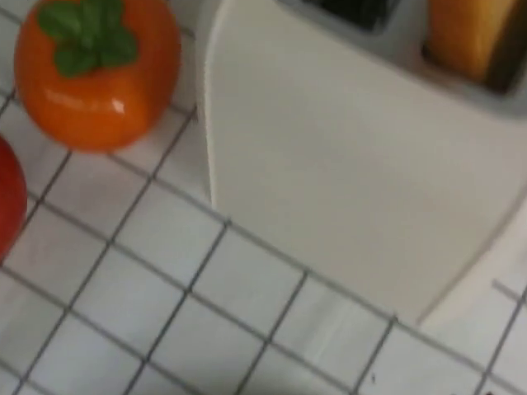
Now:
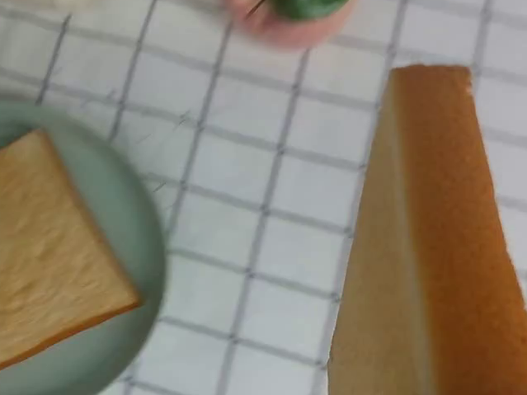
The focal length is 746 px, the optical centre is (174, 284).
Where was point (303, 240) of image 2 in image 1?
out of view
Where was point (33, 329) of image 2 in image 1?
out of view
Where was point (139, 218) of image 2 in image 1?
out of view
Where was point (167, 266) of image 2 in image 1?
out of view
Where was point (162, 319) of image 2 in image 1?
out of view
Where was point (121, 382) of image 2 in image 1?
out of view
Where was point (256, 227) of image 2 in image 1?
out of view
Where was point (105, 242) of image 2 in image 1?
out of view
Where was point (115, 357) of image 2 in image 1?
out of view
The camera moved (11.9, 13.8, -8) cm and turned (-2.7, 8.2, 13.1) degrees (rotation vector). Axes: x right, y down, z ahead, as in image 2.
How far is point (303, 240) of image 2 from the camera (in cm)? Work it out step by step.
Same point in image 1: out of view, so can't triangulate
Depth by eye ≈ 42.1 cm
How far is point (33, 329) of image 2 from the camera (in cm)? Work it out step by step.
Same point in image 1: out of view, so can't triangulate
Depth by eye ≈ 38.7 cm
